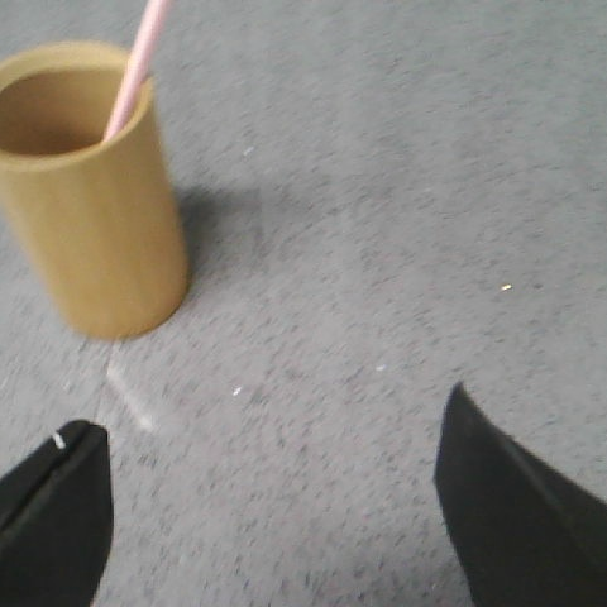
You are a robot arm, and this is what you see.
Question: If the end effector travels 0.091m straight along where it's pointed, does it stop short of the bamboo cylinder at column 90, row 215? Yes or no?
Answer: Yes

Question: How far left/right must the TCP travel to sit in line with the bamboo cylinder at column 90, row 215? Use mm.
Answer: Left 76mm

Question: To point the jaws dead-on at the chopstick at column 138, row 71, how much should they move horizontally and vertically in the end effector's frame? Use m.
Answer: Left 0.054m and up 0.064m

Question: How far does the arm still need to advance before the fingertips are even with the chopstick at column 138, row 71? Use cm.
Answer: 18.0cm

